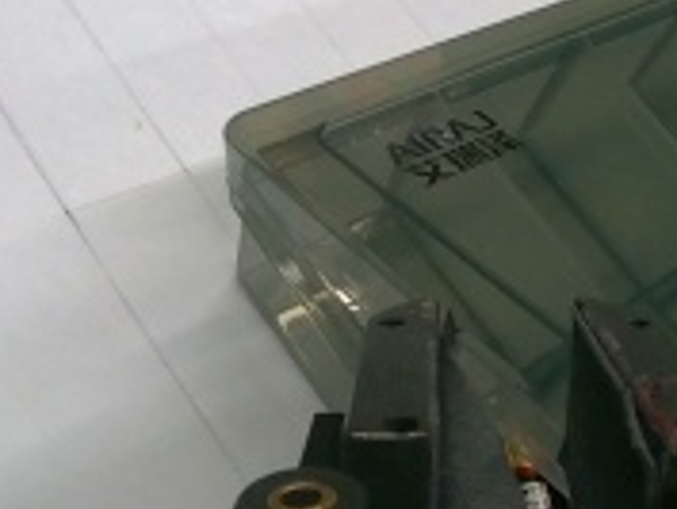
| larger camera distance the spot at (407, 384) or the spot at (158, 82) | The spot at (158, 82). |
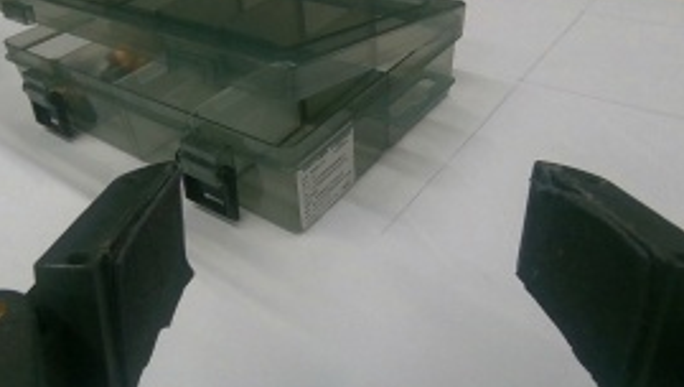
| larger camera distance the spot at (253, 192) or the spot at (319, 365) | The spot at (253, 192). |
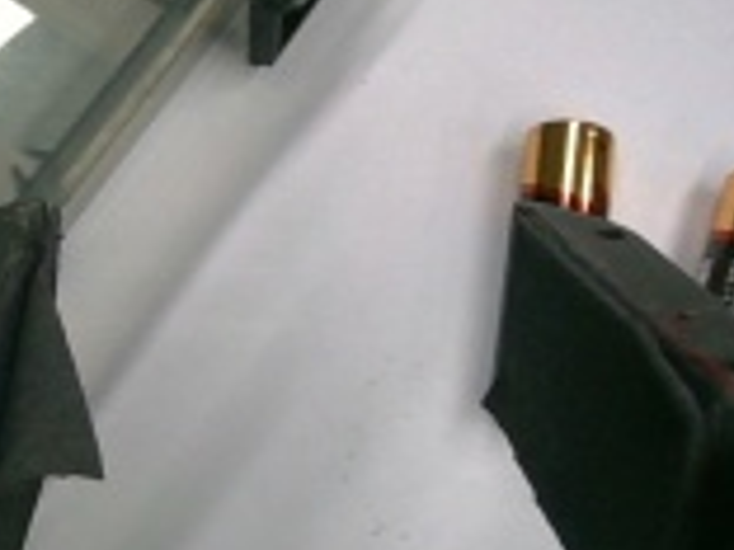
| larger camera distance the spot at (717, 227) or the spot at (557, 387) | The spot at (717, 227). |
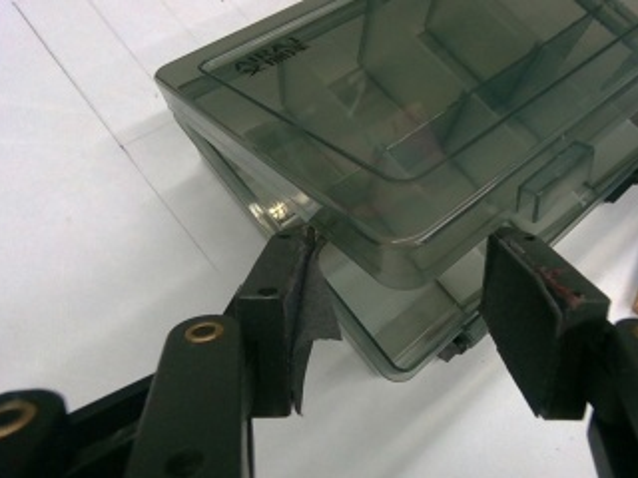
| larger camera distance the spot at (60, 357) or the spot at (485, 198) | The spot at (60, 357). |
